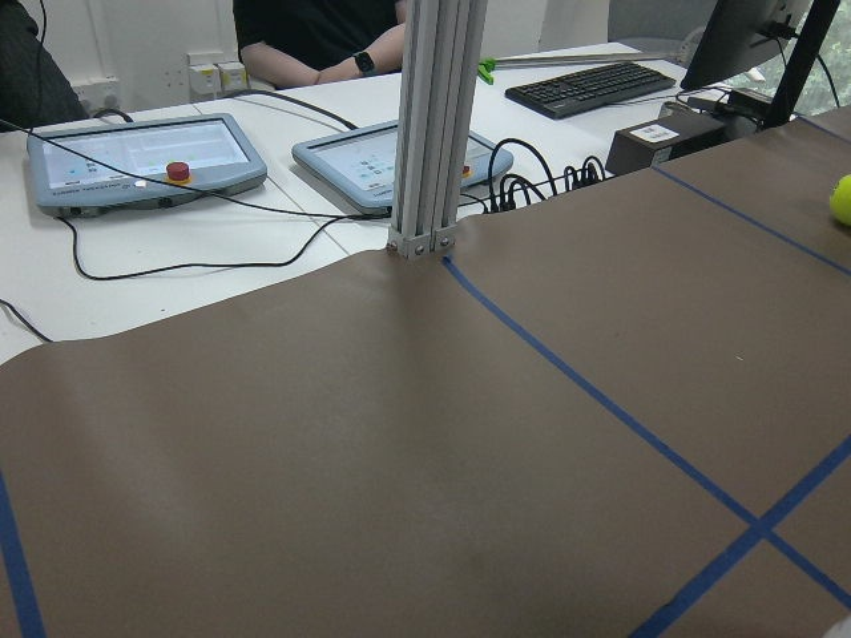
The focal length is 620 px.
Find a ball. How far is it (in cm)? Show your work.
Location: (841, 200)
Endpoints: (840, 178), (840, 222)
Size in pixels = 222 − 178 = 44 px
Real size ≈ 5.4 cm
Depth = focal length × real size / size in pixels = 620 × 5.4 / 44 = 76.1 cm
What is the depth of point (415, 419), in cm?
46.1
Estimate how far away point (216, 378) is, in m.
0.473
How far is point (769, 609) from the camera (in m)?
0.372
